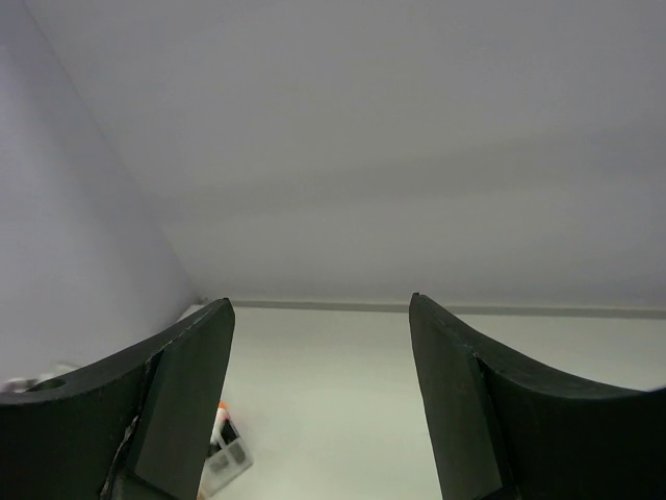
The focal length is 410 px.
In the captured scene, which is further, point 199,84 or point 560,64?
point 199,84

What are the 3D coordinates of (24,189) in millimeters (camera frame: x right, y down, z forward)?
(-539, -111, 705)

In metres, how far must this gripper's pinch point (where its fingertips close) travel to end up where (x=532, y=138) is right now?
0.526

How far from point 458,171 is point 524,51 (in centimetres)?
17.9

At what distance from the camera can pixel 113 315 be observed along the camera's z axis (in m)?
0.849

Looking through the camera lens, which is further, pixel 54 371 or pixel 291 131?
pixel 54 371

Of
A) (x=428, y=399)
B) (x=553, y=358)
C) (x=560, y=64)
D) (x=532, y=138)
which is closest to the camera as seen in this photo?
(x=428, y=399)

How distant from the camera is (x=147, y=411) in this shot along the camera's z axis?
82mm

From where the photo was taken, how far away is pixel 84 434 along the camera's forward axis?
6.2 cm

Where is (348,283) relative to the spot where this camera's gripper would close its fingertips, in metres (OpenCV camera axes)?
(0.032, 0.043, 0.691)

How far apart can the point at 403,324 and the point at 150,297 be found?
57.2 centimetres

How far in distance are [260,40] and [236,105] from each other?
11.9 cm

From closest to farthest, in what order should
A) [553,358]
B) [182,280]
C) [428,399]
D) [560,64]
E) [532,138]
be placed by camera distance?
[428,399]
[560,64]
[532,138]
[553,358]
[182,280]

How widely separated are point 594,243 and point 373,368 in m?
0.395

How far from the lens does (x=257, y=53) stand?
24.79 inches

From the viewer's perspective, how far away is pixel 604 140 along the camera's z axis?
531mm

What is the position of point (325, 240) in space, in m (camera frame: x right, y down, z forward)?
(-0.019, -0.025, 0.795)

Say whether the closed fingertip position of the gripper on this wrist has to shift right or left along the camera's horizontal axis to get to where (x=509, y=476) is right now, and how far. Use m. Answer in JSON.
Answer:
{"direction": "right", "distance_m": 0.035}

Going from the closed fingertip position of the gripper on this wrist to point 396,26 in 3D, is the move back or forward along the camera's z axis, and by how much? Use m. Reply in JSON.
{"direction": "forward", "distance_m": 0.393}

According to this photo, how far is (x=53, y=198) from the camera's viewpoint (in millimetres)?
746

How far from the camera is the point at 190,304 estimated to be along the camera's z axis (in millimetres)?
1036

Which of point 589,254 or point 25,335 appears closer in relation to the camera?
point 589,254

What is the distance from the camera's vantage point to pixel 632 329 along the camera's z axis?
613mm

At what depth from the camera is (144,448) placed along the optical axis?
0.080m

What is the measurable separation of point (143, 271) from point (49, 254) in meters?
0.200

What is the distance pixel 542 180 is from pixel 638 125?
126mm

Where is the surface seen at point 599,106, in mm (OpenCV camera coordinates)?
(333, -184, 512)
